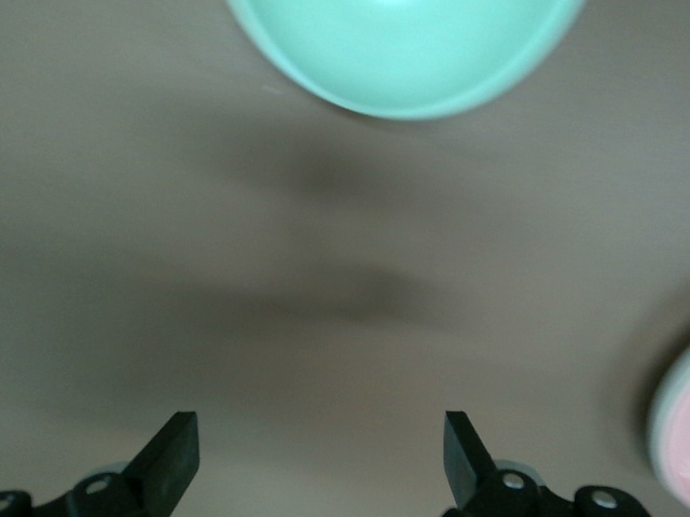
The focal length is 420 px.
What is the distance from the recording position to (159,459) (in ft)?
0.39

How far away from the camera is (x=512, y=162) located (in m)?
0.23

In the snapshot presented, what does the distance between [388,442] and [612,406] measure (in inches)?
6.64

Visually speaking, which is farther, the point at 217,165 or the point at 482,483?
the point at 217,165

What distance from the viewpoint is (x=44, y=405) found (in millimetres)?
290

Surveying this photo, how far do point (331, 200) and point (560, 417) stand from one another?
23.7cm

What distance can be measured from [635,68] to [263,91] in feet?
0.64

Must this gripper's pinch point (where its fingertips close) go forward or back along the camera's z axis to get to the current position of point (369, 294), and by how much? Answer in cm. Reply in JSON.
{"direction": "forward", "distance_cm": 10.0}

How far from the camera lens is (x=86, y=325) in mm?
266

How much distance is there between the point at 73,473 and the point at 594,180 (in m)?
0.42

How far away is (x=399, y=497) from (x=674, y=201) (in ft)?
0.95

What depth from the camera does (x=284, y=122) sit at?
222 mm

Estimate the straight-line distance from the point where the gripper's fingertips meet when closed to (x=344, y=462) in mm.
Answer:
183

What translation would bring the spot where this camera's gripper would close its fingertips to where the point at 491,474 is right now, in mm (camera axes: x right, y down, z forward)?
(49, -5, -52)

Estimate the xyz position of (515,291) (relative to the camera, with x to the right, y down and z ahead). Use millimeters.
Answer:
(107, 18, 267)

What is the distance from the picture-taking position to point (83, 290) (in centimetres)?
25.6

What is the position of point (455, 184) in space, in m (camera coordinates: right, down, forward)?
(0.061, -0.045, 0.238)

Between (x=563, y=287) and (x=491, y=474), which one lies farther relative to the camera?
(x=563, y=287)

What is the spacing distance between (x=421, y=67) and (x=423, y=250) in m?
0.10

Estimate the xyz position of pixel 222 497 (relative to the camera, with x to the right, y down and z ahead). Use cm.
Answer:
(-10.1, 18.8, 33.2)

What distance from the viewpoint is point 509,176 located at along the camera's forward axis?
0.779 ft

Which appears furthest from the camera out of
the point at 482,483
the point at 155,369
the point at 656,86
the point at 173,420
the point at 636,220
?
the point at 155,369

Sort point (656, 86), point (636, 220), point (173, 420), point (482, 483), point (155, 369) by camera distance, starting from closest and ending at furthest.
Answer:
point (482, 483)
point (173, 420)
point (656, 86)
point (636, 220)
point (155, 369)

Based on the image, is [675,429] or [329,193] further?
[675,429]

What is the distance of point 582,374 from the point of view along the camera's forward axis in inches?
11.61

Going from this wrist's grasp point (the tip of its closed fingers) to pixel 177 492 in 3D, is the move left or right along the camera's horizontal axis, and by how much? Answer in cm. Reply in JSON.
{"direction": "left", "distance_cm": 4.5}

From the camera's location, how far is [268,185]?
235mm
